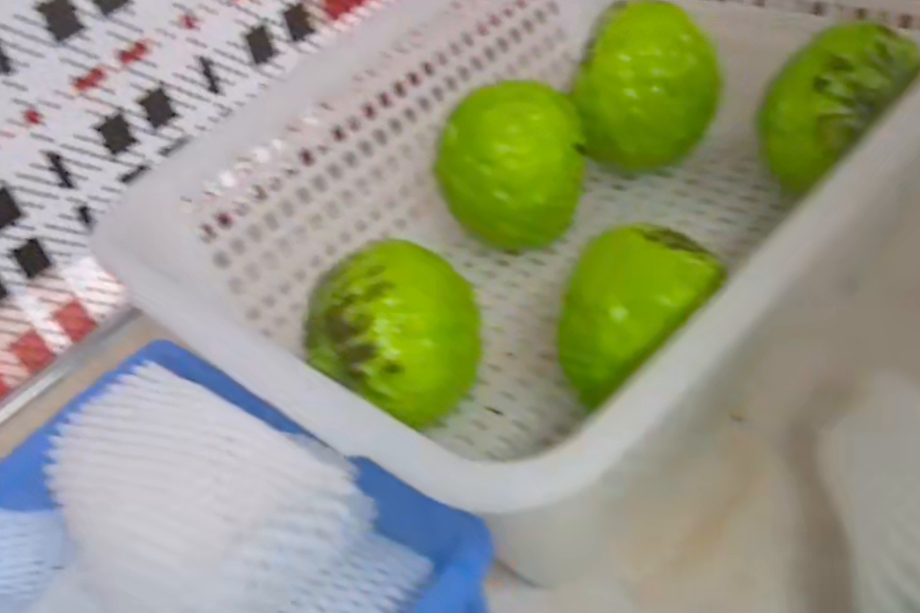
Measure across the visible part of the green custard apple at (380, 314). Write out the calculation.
Actual size ≈ 7.1 cm
Edge pixels: (321, 279), (477, 372)
Apparent size = √((477 − 321)² + (372 − 279)²) = 182 px
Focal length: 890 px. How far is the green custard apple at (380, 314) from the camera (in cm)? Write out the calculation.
Distance = focal length × actual size / apparent size = 890 × 7.1 / 182 = 34.7 cm
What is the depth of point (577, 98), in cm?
44.4
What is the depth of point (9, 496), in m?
0.355
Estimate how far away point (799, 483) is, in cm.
32.7
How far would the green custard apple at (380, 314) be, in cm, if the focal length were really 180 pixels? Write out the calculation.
Distance = focal length × actual size / apparent size = 180 × 7.1 / 182 = 7.0 cm
